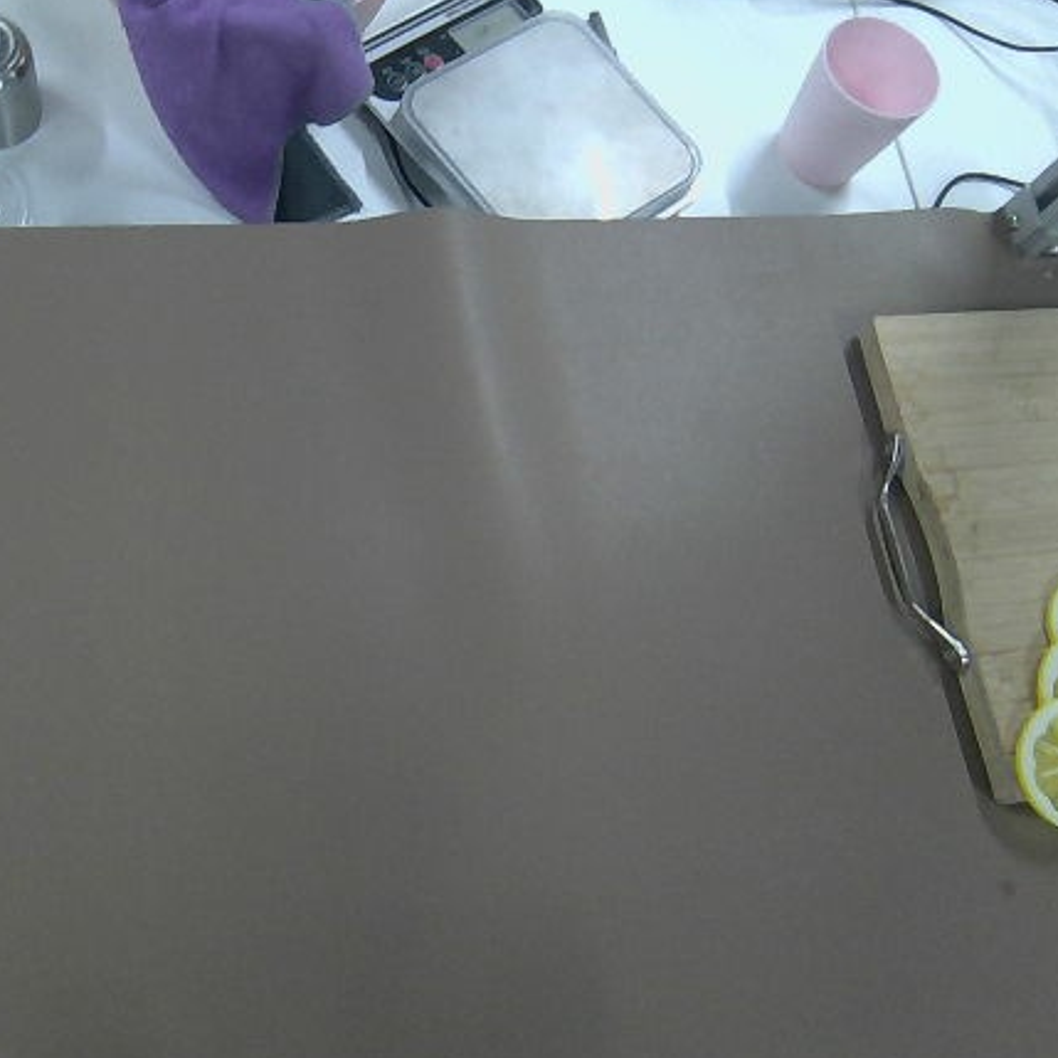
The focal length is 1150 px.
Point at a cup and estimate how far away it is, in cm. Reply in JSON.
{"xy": [874, 77], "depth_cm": 71.2}
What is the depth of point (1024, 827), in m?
0.51
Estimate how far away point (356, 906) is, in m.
0.46
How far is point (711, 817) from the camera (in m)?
0.49
